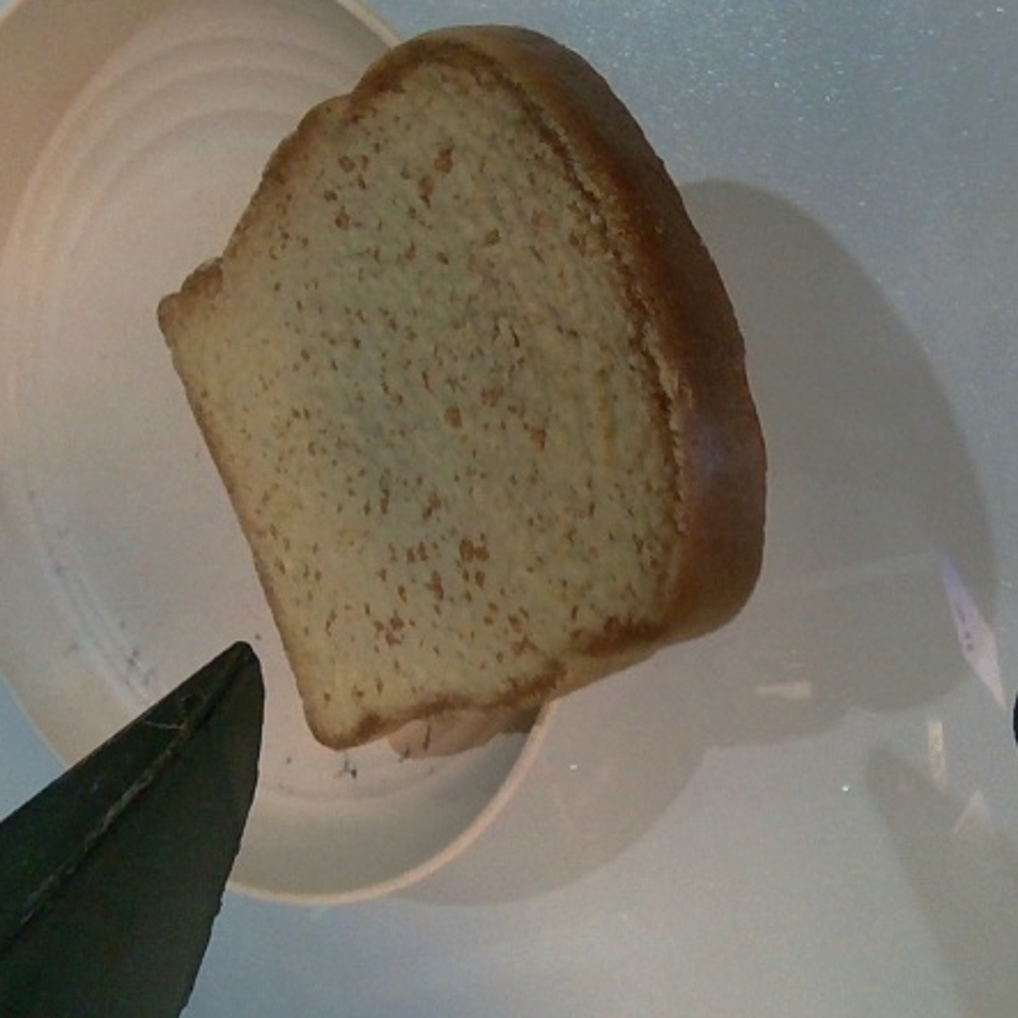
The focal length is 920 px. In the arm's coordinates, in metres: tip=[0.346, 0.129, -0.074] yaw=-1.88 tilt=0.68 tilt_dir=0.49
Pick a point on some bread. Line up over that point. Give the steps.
Bread: pixel (449, 400)
Spot straight below the gripper: (722, 631)
Error right in the image: about -0.046 m
Error up in the image: about 0.030 m
Image right, in the arm's axes = (cos(yaw), sin(yaw)) = (cos(-1.88), sin(-1.88)) = (-0.304, -0.953)
Image up, in the arm's axes = (-sin(yaw), cos(yaw)) = (0.953, -0.304)
Move = error right * image right + error up * image up = -0.046 * (-0.304, -0.953) + 0.030 * (0.953, -0.304) = (0.043, 0.035) m
Target = tip + move = (0.346, 0.129) + (0.043, 0.035) = (0.389, 0.164) m
Length of the move = sqrt(0.043^2 + 0.035^2) = 0.055 m
Already lined up (within 0.02 m)? 0.055 >= 0.02, so no
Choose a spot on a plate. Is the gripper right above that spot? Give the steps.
Plate: pixel (35, 263)
Spot straight below the gripper: (722, 631)
Error right in the image: about -0.213 m
Error up in the image: about 0.067 m
Image right, in the arm's axes = (cos(yaw), sin(yaw)) = (cos(-1.88), sin(-1.88)) = (-0.304, -0.953)
Image up, in the arm's axes = (-sin(yaw), cos(yaw)) = (0.953, -0.304)
Move = error right * image right + error up * image up = -0.213 * (-0.304, -0.953) + 0.067 * (0.953, -0.304) = (0.129, 0.183) m
Target = tip + move = (0.346, 0.129) + (0.129, 0.183) = (0.475, 0.312) m
Length of the move = sqrt(0.129^2 + 0.183^2) = 0.224 m
Lined up (within 0.02 m)? 0.224 >= 0.02, so no
